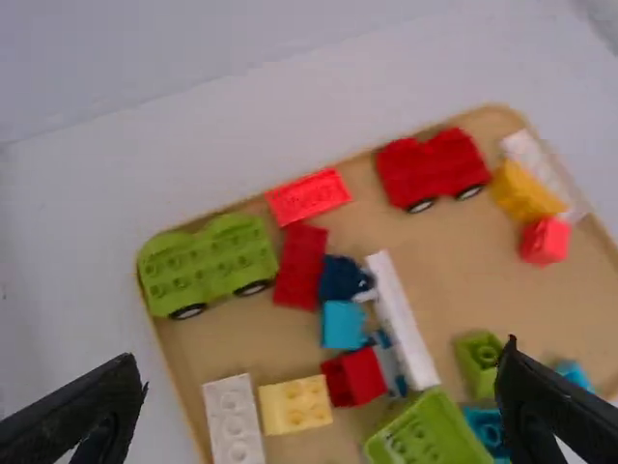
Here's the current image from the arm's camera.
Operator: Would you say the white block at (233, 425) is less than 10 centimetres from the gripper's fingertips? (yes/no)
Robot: No.
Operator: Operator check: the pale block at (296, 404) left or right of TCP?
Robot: left
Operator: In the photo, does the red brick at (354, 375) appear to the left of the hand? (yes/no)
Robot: No.
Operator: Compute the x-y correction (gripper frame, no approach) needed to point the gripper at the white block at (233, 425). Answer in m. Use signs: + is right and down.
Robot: -0.058, 0.155
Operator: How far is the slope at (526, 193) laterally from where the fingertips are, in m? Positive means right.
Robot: 0.178
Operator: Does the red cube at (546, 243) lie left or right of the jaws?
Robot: right
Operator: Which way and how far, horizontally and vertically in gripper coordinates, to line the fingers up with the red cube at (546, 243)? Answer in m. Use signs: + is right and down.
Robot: 0.185, 0.067
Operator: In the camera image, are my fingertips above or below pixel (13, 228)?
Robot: Below.
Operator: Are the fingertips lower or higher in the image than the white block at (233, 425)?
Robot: Higher.
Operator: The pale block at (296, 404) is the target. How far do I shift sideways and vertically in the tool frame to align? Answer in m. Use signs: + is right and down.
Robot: -0.014, 0.145
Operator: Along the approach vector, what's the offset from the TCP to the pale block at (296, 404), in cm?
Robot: 11.1
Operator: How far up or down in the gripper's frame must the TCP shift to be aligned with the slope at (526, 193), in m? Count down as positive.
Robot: 0.036
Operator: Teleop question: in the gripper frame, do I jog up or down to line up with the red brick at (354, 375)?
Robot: down
